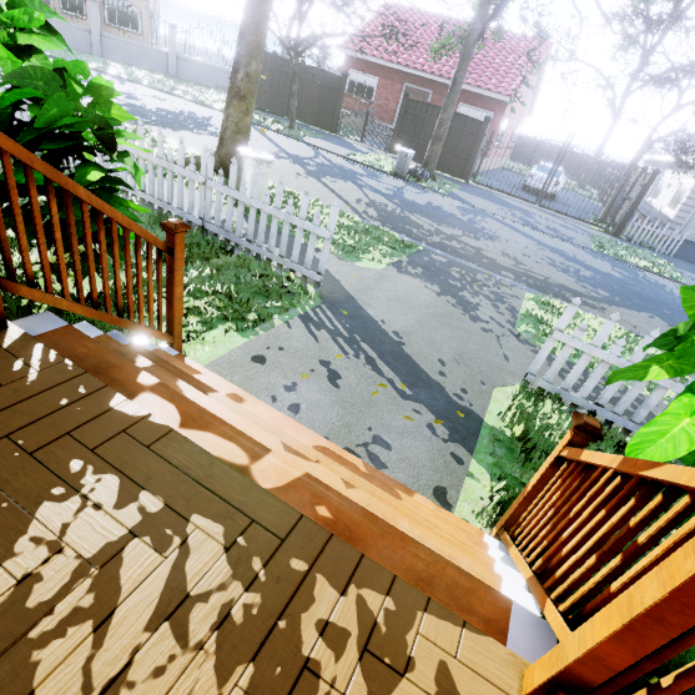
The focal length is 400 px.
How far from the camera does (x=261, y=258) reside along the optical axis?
18.1 feet

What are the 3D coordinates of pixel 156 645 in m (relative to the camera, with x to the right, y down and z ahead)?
(-0.56, 0.88, 1.19)

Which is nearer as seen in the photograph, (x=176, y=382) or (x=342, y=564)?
(x=342, y=564)

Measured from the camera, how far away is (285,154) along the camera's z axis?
13.3m

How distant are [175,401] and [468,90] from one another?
24767 mm

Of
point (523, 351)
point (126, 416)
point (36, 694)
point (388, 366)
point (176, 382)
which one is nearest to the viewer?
point (36, 694)

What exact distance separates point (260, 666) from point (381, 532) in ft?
2.20

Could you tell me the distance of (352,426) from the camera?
326 centimetres

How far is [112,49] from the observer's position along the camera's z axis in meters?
22.2

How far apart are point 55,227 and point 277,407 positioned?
6.01 feet

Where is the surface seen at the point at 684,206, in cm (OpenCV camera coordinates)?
(1399, -585, 1620)

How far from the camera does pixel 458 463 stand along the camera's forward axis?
3208 mm

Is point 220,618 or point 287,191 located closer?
point 220,618

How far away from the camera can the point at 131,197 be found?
6.13 m

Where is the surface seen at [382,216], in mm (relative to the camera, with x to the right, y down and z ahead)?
(881, -3255, 9908)

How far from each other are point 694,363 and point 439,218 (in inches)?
412

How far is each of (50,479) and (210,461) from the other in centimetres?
56

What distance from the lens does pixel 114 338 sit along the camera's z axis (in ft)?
9.10

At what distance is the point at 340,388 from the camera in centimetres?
363

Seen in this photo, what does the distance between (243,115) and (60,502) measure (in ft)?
28.5

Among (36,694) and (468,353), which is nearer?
(36,694)

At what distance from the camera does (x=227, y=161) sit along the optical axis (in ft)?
28.5

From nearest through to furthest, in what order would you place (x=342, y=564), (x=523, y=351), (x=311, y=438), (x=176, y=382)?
(x=342, y=564)
(x=176, y=382)
(x=311, y=438)
(x=523, y=351)
